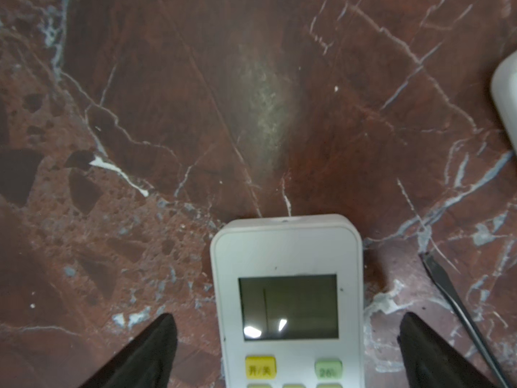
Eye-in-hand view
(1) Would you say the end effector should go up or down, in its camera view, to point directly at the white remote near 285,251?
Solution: Up
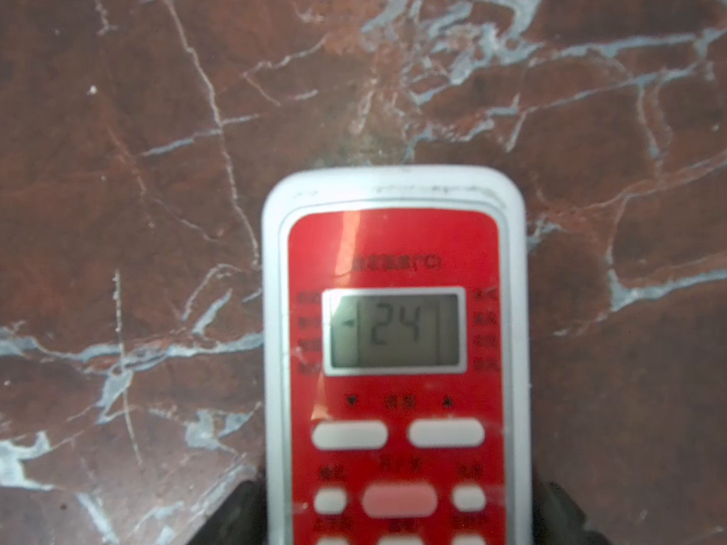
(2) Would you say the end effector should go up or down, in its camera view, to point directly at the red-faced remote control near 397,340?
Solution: Up
